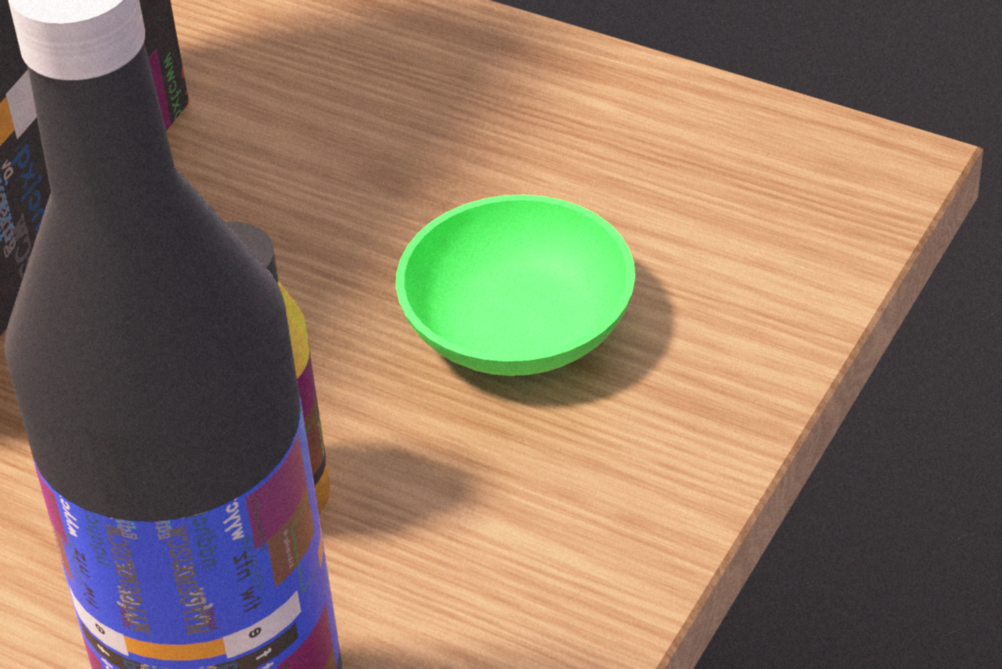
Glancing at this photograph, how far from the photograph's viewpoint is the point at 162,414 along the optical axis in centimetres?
62.7

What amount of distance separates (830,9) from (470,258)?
52.0cm

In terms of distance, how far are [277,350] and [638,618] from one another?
216mm

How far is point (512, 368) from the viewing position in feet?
2.843

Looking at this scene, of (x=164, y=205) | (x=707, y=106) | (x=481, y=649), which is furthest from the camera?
(x=707, y=106)

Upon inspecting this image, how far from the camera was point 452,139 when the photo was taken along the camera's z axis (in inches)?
38.90

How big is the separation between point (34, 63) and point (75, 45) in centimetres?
1.4

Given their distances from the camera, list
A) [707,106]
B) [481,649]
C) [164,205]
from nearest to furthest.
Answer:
[164,205]
[481,649]
[707,106]

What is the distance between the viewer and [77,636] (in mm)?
817

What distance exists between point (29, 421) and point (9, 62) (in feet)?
0.860

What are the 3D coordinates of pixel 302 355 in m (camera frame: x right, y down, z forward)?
(-0.065, 0.007, 0.800)

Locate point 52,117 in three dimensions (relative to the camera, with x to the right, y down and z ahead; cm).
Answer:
(-10.8, -5.2, 58.7)

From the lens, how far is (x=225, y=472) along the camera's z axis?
0.649 metres

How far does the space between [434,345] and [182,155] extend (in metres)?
0.175

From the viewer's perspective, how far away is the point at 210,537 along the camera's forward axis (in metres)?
0.662

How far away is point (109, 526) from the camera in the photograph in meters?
0.658

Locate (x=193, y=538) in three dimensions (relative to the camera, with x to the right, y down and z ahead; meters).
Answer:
(-0.084, 0.055, 0.660)

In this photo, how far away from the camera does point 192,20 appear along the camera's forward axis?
1.052m

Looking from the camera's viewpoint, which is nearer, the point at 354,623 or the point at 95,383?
the point at 95,383

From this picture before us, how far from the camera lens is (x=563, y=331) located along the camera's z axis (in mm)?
902

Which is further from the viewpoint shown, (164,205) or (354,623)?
(354,623)

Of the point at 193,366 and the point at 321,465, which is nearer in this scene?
the point at 193,366

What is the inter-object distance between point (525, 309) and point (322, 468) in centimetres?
11.4
